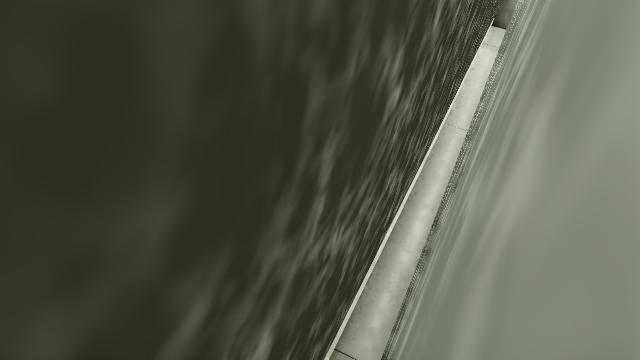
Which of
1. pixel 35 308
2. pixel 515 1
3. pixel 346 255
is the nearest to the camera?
pixel 35 308

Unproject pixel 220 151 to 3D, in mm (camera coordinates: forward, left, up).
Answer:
(190, 41, 12)

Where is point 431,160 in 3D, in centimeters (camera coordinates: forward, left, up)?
(167.4, -40.5, 7.1)

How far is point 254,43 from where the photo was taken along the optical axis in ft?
0.602

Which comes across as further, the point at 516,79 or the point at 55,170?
the point at 516,79

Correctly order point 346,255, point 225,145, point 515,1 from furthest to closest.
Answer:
point 515,1
point 346,255
point 225,145

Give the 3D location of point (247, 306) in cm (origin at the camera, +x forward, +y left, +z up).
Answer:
(30.3, 4.8, -8.3)

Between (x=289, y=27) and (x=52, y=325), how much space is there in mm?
148

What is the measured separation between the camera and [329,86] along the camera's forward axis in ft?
0.965

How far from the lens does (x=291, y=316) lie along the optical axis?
1.470 feet

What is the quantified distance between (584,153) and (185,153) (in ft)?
0.460

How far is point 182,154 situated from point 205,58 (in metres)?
0.035

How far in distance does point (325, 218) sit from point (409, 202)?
1.065m

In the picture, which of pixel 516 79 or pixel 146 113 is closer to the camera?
pixel 146 113

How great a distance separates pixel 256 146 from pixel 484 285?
16.0cm

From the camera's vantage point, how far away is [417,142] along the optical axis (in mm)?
1057

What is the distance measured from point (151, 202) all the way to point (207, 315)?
0.107 metres

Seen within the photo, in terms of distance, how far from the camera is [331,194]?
0.415 metres

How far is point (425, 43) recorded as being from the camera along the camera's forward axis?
24.08 inches

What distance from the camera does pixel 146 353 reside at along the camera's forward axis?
19.5 centimetres

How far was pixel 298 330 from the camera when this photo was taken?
0.512 meters

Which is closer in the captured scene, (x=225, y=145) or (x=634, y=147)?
(x=634, y=147)

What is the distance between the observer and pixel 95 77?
4.53 inches
